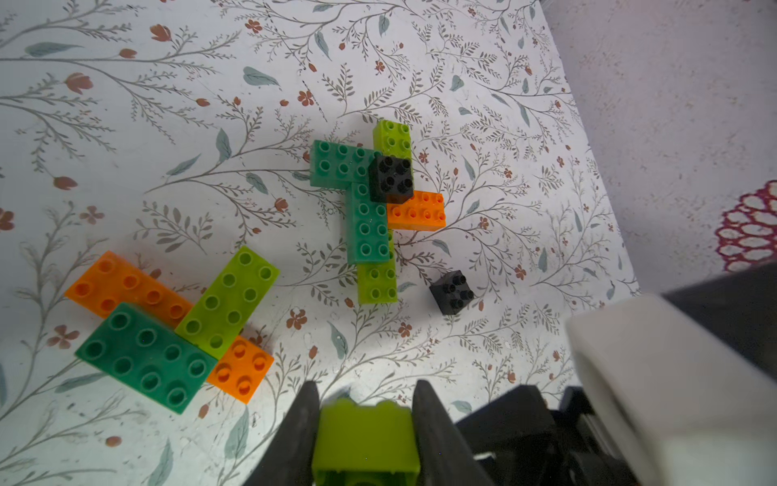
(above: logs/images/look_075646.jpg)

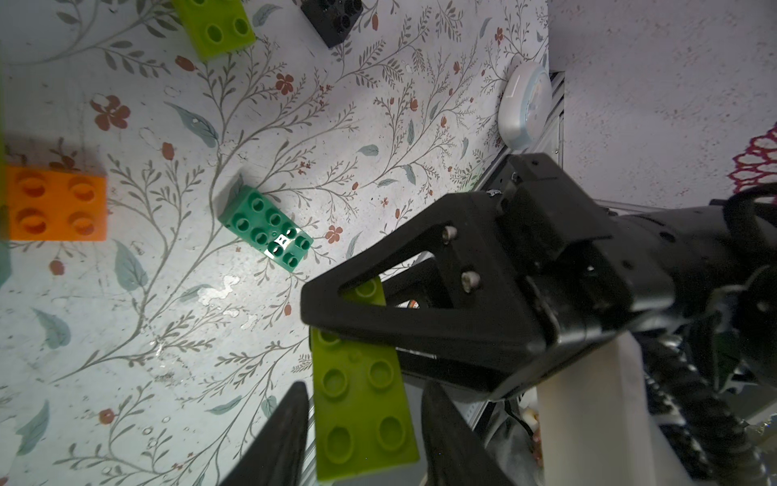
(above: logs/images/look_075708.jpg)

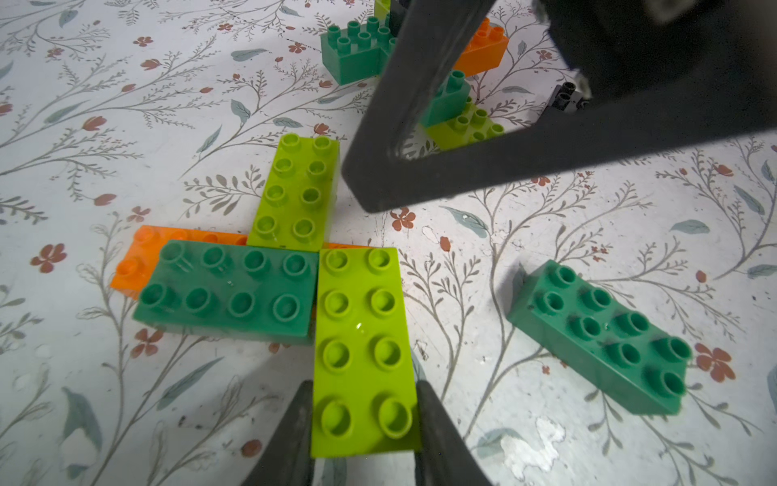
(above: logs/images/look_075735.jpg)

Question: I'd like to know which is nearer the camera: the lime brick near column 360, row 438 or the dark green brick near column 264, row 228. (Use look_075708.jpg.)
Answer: The lime brick.

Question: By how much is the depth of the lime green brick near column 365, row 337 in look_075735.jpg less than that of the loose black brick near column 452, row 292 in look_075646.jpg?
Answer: 190 millimetres.

